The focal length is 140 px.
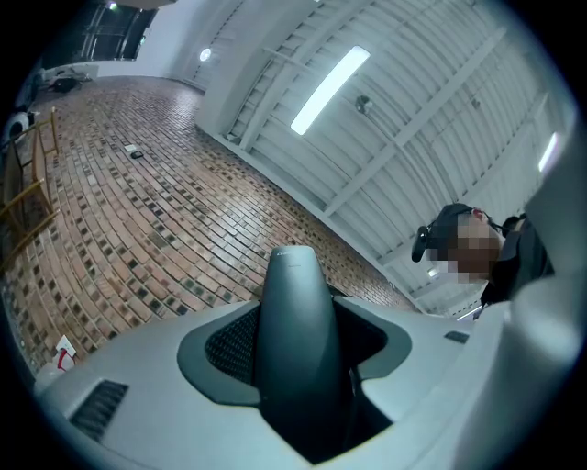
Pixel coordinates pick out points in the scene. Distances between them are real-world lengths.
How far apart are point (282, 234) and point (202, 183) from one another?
2.612 feet

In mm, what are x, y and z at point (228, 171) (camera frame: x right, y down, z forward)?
(-665, -615, 1246)

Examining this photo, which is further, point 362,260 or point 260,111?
point 362,260

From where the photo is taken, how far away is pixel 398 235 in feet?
6.843

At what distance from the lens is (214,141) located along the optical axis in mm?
1408

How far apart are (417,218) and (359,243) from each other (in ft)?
3.628

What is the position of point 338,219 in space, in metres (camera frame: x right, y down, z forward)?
(0.726, -0.210, 2.237)

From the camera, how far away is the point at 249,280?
30.10 inches

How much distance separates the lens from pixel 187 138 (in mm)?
1141

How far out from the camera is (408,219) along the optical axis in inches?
74.64

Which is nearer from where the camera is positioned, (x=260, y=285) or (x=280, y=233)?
(x=260, y=285)

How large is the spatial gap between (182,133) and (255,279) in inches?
71.43

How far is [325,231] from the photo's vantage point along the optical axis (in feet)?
5.578

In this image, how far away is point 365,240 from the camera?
7.593 ft

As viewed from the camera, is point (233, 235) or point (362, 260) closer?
point (233, 235)

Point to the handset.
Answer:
[298,340]

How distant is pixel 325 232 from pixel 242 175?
114.9 centimetres

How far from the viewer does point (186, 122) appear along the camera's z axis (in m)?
1.303
